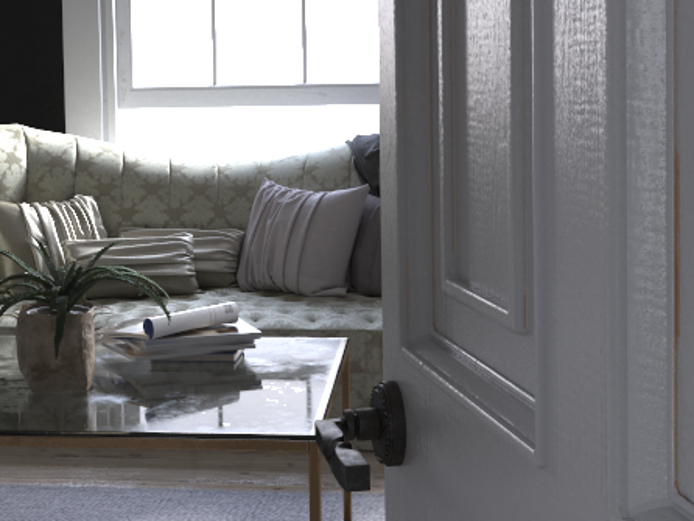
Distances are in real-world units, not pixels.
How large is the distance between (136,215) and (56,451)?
130 cm

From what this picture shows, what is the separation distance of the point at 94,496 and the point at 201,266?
149 cm

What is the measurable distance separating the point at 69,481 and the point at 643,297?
13.1 feet

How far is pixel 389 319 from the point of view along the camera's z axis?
52.2 inches

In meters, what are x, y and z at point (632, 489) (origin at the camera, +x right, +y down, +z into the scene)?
(0.16, 0.12, 0.79)

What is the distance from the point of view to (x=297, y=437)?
293 centimetres

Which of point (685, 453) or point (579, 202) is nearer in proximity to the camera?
point (685, 453)

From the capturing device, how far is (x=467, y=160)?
3.68ft

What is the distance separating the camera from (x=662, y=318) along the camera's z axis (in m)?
0.77

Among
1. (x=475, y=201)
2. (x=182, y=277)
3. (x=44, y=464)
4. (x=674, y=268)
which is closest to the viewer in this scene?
(x=674, y=268)

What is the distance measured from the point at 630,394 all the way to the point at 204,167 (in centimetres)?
528

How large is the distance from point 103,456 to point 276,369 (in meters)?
1.50

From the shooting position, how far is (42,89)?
21.5 ft

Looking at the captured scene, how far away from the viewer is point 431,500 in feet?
3.94

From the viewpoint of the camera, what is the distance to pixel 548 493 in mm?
908

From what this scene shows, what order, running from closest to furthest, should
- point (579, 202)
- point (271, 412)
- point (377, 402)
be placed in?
point (579, 202)
point (377, 402)
point (271, 412)

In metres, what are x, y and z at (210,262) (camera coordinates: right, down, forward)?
(-0.56, 0.01, 5.68)

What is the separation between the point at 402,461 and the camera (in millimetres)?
1296

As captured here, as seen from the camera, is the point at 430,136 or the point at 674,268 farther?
the point at 430,136

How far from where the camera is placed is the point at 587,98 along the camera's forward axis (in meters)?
0.81

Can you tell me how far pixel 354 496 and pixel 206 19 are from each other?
9.38 feet

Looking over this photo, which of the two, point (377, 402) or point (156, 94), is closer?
point (377, 402)

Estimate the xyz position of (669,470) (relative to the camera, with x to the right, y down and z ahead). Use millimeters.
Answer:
(171, 111, 765)
